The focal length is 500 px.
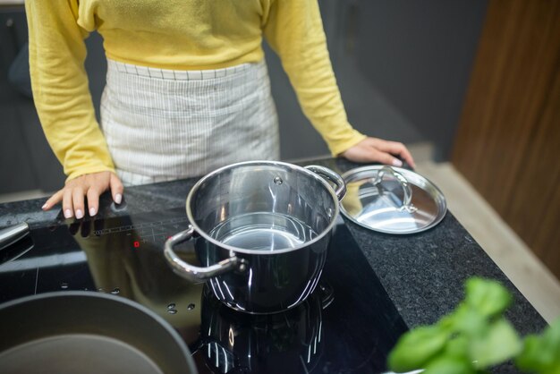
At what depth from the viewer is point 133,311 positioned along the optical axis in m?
0.45

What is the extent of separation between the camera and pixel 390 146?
833 millimetres

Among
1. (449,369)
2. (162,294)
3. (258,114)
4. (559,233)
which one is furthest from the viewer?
(559,233)

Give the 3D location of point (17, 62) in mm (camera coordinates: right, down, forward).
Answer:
(-741, -352, 1412)

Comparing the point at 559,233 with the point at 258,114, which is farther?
the point at 559,233

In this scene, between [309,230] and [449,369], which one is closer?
[449,369]

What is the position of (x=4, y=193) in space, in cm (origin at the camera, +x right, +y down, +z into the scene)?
(-97, 2, 175)

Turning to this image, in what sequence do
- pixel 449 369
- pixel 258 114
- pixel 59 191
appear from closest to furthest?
pixel 449 369
pixel 59 191
pixel 258 114

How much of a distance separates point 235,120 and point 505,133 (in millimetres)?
1374

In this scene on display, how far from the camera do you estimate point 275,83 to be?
68.8 inches

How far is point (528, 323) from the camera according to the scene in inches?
21.8

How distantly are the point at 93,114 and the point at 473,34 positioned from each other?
5.11 ft

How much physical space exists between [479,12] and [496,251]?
2.87 ft

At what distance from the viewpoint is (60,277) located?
59 centimetres

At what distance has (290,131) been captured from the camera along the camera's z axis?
6.24ft

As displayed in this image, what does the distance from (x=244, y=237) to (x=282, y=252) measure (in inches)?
6.2

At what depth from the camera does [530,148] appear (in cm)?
175

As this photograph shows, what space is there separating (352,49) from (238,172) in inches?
51.2

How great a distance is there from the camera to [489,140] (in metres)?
1.96

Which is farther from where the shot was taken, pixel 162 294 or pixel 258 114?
pixel 258 114

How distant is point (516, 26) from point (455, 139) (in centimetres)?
54

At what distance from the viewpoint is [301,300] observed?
1.78ft

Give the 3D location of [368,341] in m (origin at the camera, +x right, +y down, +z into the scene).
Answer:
(0.09, 0.16, 0.52)
